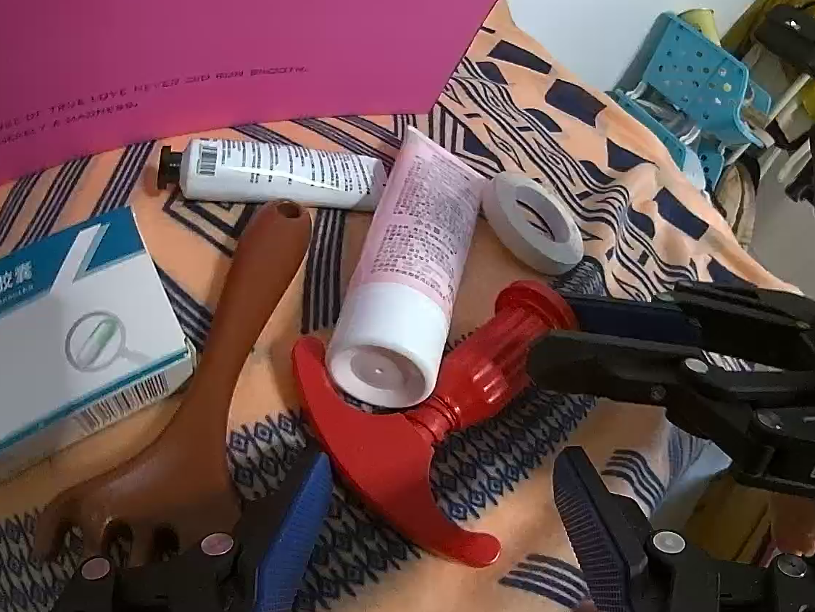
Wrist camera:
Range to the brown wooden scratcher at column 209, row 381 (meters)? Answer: Roughly 0.112 meters.
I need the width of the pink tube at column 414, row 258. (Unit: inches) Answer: Somewhere near 1.3 inches.
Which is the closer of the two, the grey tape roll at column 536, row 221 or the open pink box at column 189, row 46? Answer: The closer one is the open pink box.
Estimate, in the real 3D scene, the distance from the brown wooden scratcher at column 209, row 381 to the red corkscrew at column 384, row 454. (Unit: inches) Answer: The distance is about 2.1 inches.
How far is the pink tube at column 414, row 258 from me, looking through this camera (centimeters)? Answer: Somewhere near 13.9 centimeters.
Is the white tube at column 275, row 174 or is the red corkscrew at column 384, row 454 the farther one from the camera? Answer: The white tube sits farther back.
